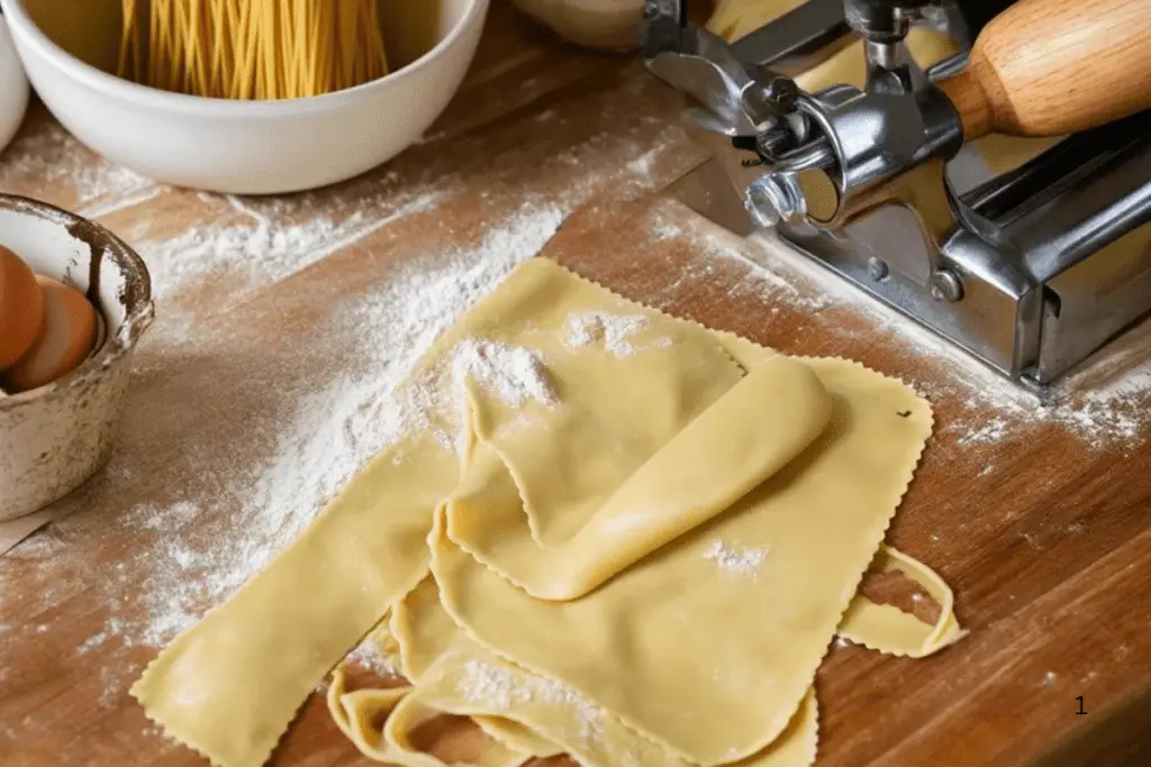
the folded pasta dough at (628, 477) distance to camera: 38.4in
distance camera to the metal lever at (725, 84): 41.8in
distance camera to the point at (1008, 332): 40.3in
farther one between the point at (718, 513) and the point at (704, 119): The point at (704, 119)
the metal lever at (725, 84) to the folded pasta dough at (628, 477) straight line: 8.1in
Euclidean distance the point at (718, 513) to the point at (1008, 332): 6.6in
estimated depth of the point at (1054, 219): 40.6in
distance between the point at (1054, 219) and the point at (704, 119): 7.1in
